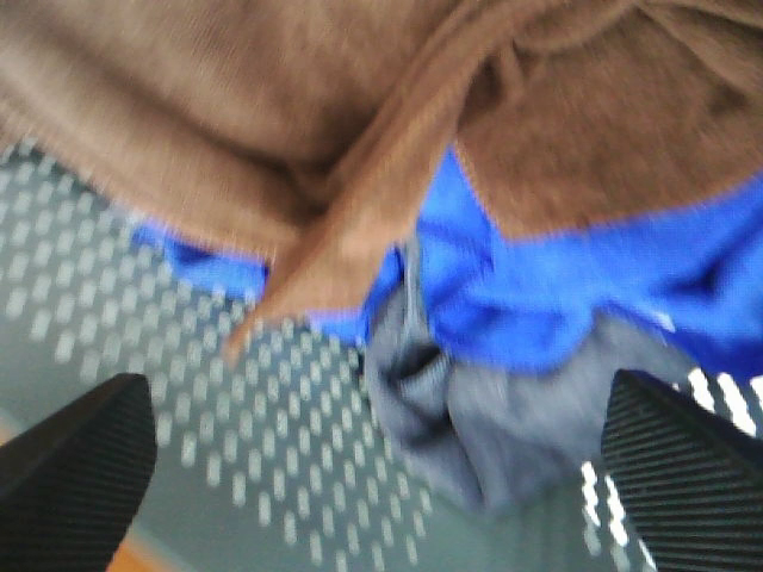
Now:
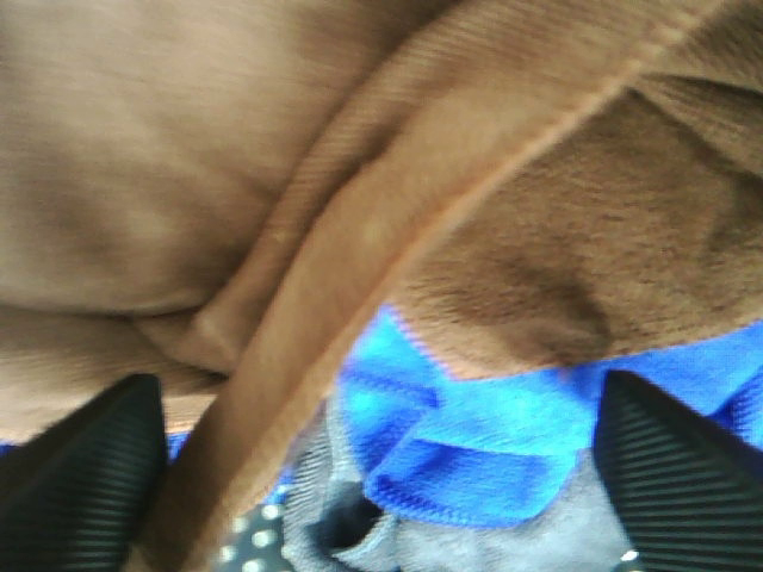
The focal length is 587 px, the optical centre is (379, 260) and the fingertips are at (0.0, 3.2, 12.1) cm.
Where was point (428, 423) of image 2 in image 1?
[481, 278]
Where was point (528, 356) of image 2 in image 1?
[560, 214]
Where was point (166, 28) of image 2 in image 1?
out of view
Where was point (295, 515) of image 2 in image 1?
[373, 352]
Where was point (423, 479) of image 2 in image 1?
[472, 329]
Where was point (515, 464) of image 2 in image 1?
[543, 318]
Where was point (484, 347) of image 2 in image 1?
[528, 205]
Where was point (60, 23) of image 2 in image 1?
out of view
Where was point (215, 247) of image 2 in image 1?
[356, 109]
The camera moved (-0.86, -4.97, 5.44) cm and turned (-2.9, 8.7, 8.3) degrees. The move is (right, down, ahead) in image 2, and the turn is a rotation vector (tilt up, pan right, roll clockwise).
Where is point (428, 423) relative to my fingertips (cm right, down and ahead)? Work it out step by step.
Same point in image 1: (481, 278)
Lens distortion: small
With the camera's turn undone = (481, 278) rotated by (2.9, -8.7, -8.3) degrees = (391, 240)
Disparity in y = 240 − 423 = -183 px
Pixels from centre = 240 − 260 = -20 px
Depth = (focal length × move down − pixels from centre × move ahead) ÷ disparity = (587 × (-4.97) − (-20) × 5.44) ÷ (-183) = (-2917.39 − (-108.8)) ÷ (-183) = -2808.59 ÷ (-183) = 15.3 cm
Right of the camera = (x − centre x) × depth ÷ focal length = (428 − 379) × 15.3 ÷ 587 = 1.3 cm
Down from the camera = (y − centre y) × depth ÷ focal length = (423 − 260) × 15.3 ÷ 587 = 4.2 cm
Offset = (right, down, depth) − fingertips = (1.3, 4.2, 15.3) − (0.0, 3.2, 12.1) = (1.3, 1.0, 3.2) cm
Between the fingers? no
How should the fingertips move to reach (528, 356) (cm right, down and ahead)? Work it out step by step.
Same point in image 1: (560, 214)
Lens distortion: small
With the camera's turn undone = (560, 214) rotated by (2.9, -8.7, -8.3) degrees = (457, 167)
Disparity in y = 167 − 356 = -189 px
Pixels from centre = 167 − 260 = -93 px
Depth = (focal length × move down − pixels from centre × move ahead) ÷ disparity = (587 × (-4.97) − (-93) × 5.44) ÷ (-189) = (-2917.39 − (-505.92)) ÷ (-189) = -2411.47 ÷ (-189) = 12.8 cm
Right of the camera = (x − centre x) × depth ÷ focal length = (528 − 379) × 12.8 ÷ 587 = 3.2 cm
Down from the camera = (y − centre y) × depth ÷ focal length = (356 − 260) × 12.8 ÷ 587 = 2.1 cm
Offset = (right, down, depth) − fingertips = (3.2, 2.1, 12.8) − (0.0, 3.2, 12.1) = (3.2, -1.1, 0.7) cm
Between the fingers? maybe
